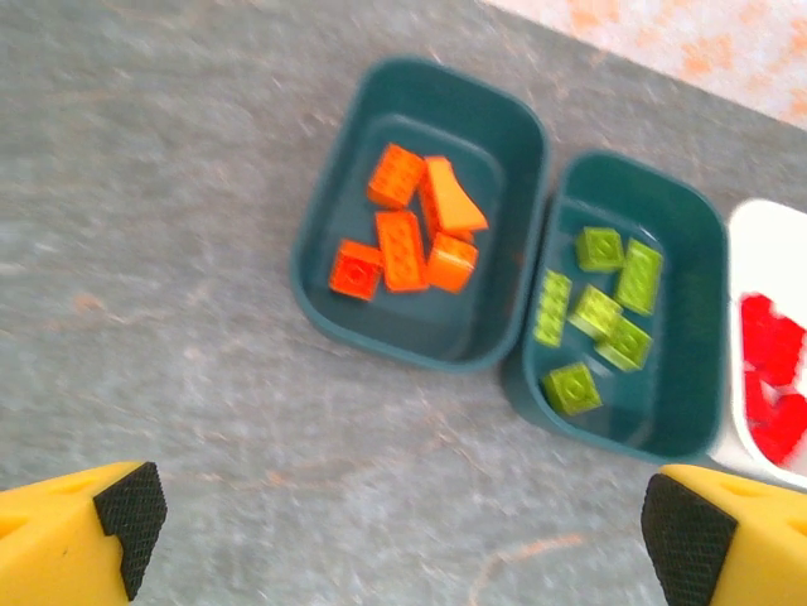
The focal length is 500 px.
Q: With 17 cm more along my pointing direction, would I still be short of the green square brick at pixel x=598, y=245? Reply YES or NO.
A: YES
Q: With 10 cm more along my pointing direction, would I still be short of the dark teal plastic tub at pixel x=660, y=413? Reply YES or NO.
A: YES
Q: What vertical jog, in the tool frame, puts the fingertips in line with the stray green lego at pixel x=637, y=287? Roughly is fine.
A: Down by 0.11 m
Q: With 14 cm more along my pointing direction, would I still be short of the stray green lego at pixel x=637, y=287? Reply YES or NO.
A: YES
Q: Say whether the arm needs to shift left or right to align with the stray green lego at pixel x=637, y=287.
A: Right
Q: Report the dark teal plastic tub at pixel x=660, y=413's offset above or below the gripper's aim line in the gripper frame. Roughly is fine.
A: Down by 0.18 m
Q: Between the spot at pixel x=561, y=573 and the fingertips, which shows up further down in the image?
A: The spot at pixel x=561, y=573
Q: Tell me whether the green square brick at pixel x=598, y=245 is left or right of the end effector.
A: Right
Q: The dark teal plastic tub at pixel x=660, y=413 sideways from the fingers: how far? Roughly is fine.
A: Right by 0.21 m
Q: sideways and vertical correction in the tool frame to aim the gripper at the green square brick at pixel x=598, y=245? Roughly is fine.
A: Right by 0.17 m; down by 0.07 m
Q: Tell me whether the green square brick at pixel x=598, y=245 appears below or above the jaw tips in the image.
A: Above
